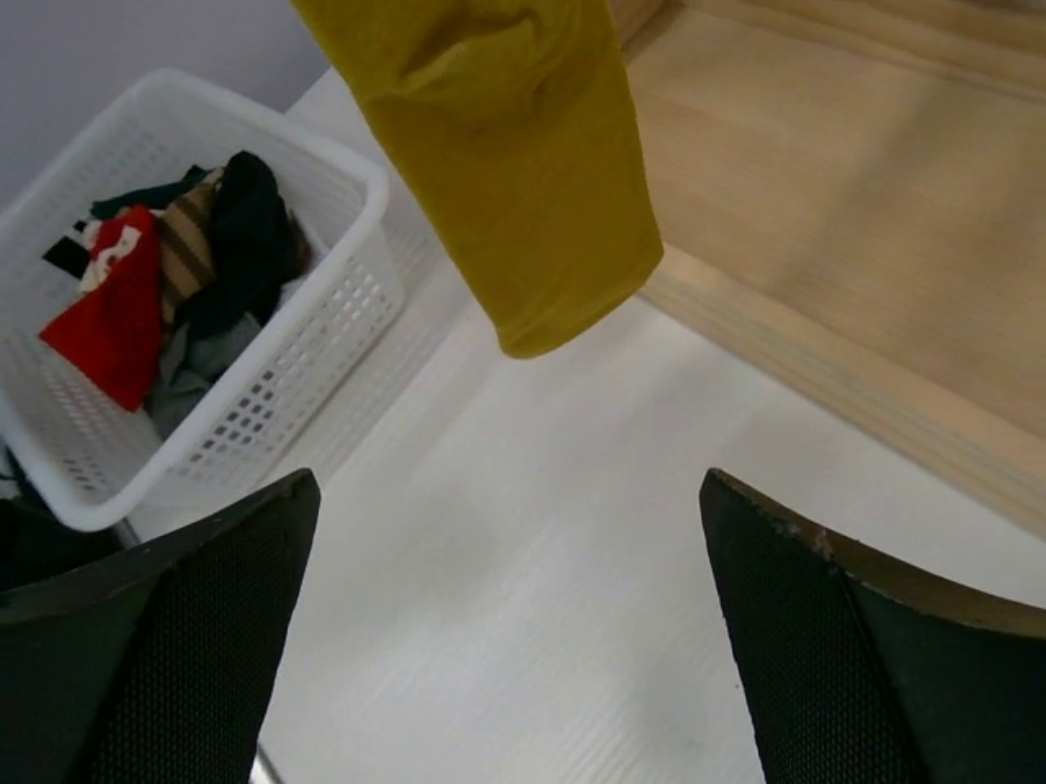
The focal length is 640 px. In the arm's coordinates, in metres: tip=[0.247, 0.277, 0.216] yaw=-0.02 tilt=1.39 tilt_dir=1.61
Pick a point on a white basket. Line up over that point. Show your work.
White basket: pixel (95, 458)
Going straight down, the gripper lands at: (646, 627)
Offset right in the image ≈ -0.325 m
Offset up in the image ≈ 0.107 m
Image right, in the arm's axes = (cos(yaw), sin(yaw)) = (cos(-0.02), sin(-0.02)) = (1.000, -0.020)
Image up, in the arm's axes = (-sin(yaw), cos(yaw)) = (0.020, 1.000)
Move = offset right · image right + offset up · image up = -0.325 · (1.000, -0.020) + 0.107 · (0.020, 1.000) = (-0.323, 0.114) m
New position = tip + move = (0.247, 0.277) + (-0.323, 0.114) = (-0.076, 0.391) m
Length of the move = √((-0.323)² + 0.114²) = 0.343 m
Lined up already (within 0.02 m)? 0.343 ≥ 0.02, so no
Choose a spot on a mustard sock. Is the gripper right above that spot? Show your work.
Mustard sock: pixel (496, 102)
Going straight down, the gripper lands at: (646, 627)
Offset right in the image ≈ 0.005 m, ignoring height (the point only appears left of the landing spot because of the viewpoint)
Offset up in the image ≈ 0.100 m
Image right, in the arm's axes = (cos(yaw), sin(yaw)) = (cos(-0.02), sin(-0.02)) = (1.000, -0.020)
Image up, in the arm's axes = (-sin(yaw), cos(yaw)) = (0.020, 1.000)
Move = offset right · image right + offset up · image up = 0.005 · (1.000, -0.020) + 0.100 · (0.020, 1.000) = (0.007, 0.100) m
New position = tip + move = (0.247, 0.277) + (0.007, 0.100) = (0.254, 0.377) m
Length of the move = √(0.007² + 0.100²) = 0.100 m
Lined up (within 0.02 m)? 0.100 ≥ 0.02, so no
